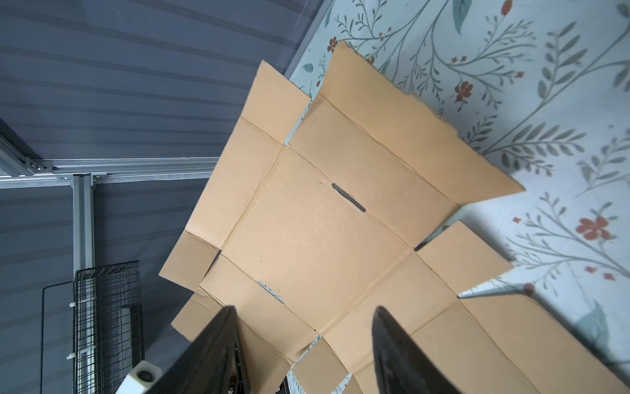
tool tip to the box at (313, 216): 128 millimeters.
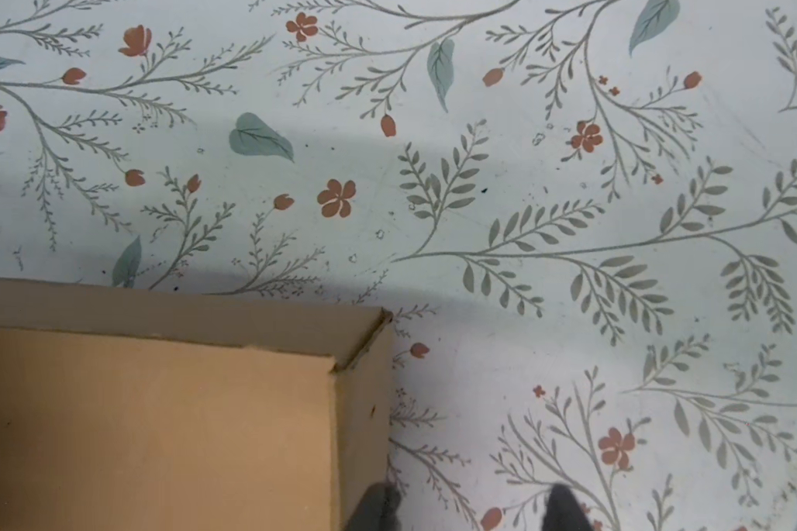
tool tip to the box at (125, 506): 147 millimeters.
